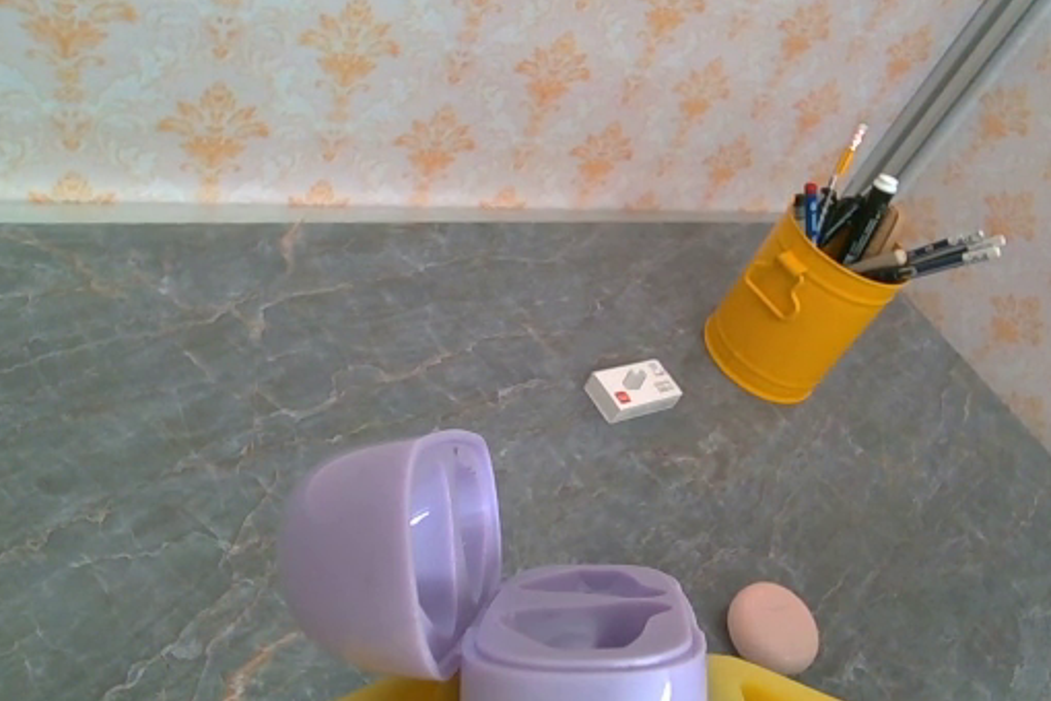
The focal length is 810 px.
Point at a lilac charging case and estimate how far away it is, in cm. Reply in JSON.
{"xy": [578, 658], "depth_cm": 6.1}
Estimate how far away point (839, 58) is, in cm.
67.8
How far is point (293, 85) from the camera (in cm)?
47.0
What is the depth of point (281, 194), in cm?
52.0
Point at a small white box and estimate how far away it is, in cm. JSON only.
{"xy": [627, 390], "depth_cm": 49.1}
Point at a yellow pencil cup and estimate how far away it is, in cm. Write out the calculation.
Position in the image: (798, 308)
Opposite edges: (739, 279), (843, 353)
Span in the image = √((843 − 739)² + (353 − 279)²) = 128 px
Actual span ≈ 8.5 cm
Depth = focal length × actual span ÷ span in the image = 810 × 8.5 ÷ 128 = 53.8 cm
